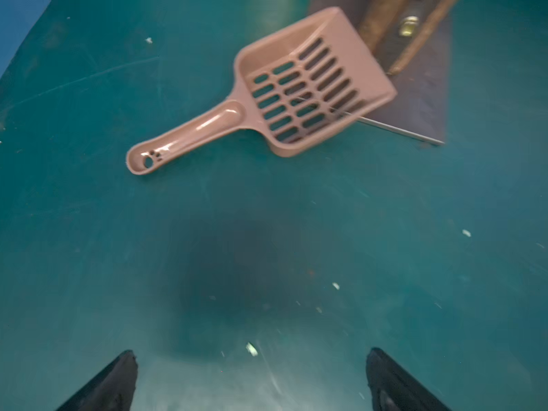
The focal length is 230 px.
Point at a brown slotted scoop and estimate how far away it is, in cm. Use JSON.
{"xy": [311, 80], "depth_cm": 19.8}
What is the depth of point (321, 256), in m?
0.17
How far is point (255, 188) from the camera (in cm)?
18.2
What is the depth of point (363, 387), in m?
0.16
